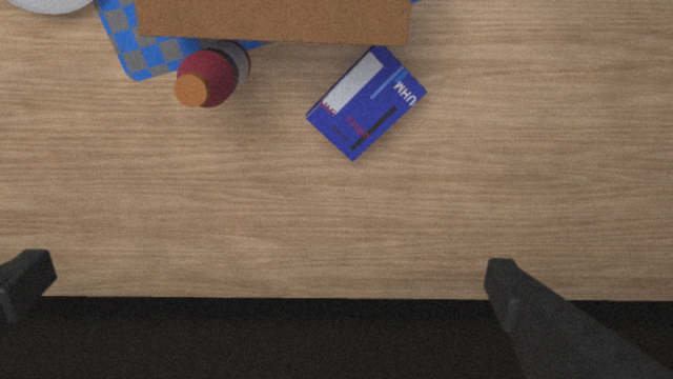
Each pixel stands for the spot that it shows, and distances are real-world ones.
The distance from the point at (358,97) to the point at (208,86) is 0.187 m.
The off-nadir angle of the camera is 25°.
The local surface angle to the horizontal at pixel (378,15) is 0°.
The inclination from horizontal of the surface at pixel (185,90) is 0°.
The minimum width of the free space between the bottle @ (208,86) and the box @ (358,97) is 0.084 m.
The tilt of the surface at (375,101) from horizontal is 0°.
